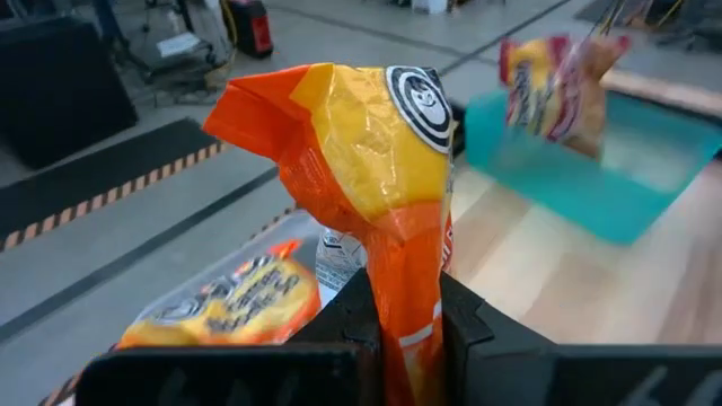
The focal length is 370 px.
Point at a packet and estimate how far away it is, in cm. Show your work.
Pixel: (553, 69)
Opposite edges: (499, 70), (603, 96)
Size in pixels = sqrt((603 - 499)^2 + (96 - 70)^2) = 107 px
Actual size ≈ 9.9 cm
Distance = focal length * actual size / size in pixels = 370 * 9.9 / 107 = 34.2 cm
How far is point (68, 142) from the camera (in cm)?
203.9
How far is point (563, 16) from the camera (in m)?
3.353
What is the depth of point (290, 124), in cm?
8.7
